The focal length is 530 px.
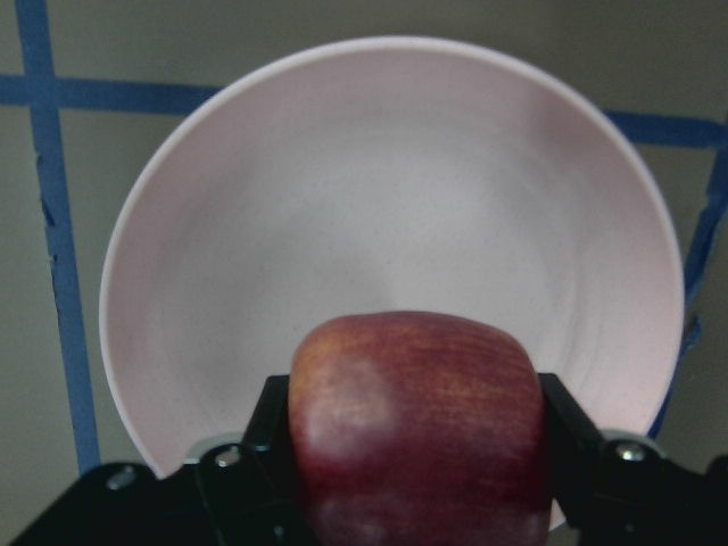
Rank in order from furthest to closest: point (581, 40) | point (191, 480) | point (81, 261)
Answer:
point (81, 261) → point (581, 40) → point (191, 480)

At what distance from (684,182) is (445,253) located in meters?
0.089

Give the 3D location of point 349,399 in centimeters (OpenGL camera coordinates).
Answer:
(-0.5, -3.0, -12.3)

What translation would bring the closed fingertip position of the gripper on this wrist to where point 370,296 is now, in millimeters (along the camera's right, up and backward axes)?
(-13, 29, -40)

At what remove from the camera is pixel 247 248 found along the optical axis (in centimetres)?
19.1

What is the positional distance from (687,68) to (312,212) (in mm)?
136

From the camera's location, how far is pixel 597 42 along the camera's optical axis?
0.174 meters

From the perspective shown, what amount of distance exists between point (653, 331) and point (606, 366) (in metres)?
0.023

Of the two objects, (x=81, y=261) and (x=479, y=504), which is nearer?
(x=479, y=504)

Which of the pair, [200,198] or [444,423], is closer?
[444,423]

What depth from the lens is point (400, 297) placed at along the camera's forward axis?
0.199 meters

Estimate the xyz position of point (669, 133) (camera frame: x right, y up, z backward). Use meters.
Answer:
(0.103, 0.048, -0.184)

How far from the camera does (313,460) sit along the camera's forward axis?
0.122 meters

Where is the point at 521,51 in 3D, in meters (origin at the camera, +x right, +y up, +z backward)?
(0.049, 0.072, -0.175)

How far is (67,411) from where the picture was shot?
0.219 meters

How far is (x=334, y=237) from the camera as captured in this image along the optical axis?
191 millimetres

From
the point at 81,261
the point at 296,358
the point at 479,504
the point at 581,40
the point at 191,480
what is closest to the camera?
the point at 191,480

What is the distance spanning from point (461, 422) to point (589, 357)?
100mm

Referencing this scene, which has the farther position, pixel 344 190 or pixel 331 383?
pixel 344 190

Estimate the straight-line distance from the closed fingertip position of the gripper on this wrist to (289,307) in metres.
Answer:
0.064

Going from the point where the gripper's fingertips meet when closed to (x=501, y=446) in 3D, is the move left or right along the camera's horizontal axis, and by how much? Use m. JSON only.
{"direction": "right", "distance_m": 0.018}

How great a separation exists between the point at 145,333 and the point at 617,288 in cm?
16.7

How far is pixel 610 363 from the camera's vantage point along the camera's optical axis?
0.645ft

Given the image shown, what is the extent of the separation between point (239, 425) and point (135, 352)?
2.02 inches

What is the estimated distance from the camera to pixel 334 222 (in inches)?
7.45

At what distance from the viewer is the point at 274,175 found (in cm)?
18.0

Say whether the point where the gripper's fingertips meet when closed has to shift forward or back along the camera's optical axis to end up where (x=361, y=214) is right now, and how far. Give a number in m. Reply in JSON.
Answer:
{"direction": "forward", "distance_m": 0.029}
